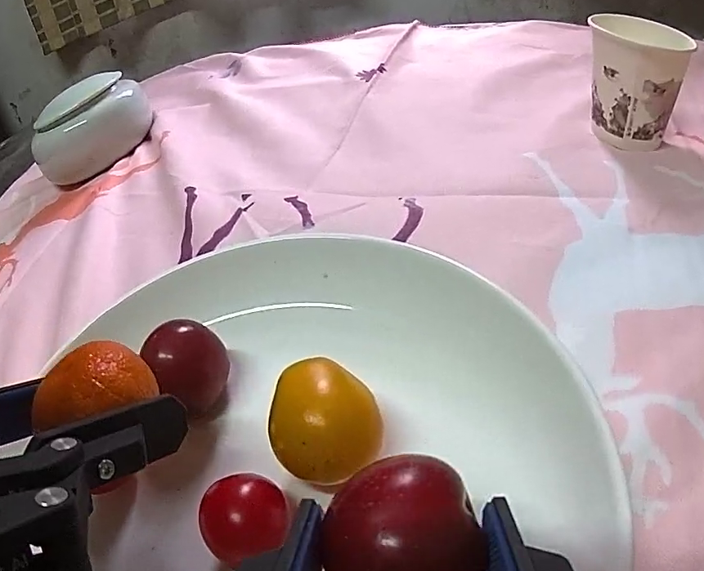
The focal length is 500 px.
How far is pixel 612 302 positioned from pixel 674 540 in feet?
0.362

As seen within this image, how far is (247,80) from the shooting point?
532 millimetres

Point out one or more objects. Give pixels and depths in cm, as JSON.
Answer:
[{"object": "dark red plum-like fruit", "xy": [186, 363], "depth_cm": 18.7}, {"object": "dark red plum", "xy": [401, 543], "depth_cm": 9.4}, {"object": "small red cherry tomato", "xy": [244, 516], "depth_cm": 14.0}]

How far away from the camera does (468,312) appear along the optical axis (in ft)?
0.608

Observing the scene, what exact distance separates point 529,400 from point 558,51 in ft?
1.350

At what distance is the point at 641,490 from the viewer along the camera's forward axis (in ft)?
0.466

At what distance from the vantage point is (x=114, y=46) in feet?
3.697

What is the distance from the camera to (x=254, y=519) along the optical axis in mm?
140

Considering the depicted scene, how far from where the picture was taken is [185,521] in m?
0.170

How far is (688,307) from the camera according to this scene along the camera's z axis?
0.190 m

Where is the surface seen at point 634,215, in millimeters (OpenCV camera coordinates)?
(151, -45, 243)

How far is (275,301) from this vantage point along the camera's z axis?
0.746 ft

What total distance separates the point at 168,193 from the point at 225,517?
0.292 metres

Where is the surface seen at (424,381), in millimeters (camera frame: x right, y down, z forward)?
(28, 37, 188)

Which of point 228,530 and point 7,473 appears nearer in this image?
point 7,473

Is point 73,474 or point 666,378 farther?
point 666,378

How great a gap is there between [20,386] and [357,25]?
1.048m

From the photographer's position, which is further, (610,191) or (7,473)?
(610,191)
